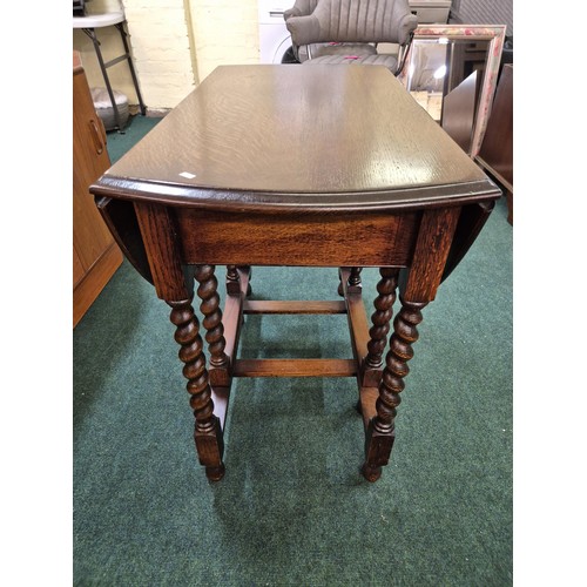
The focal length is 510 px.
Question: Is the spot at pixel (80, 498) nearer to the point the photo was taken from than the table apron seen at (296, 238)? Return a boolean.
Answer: False

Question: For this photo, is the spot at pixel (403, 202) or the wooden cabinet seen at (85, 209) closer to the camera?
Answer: The spot at pixel (403, 202)

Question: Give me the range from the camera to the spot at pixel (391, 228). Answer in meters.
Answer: Roughly 0.622m

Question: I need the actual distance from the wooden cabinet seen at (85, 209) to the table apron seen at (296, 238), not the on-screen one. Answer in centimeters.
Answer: Roughly 80.2cm

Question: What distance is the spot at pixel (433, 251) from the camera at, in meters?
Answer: Roughly 0.634m

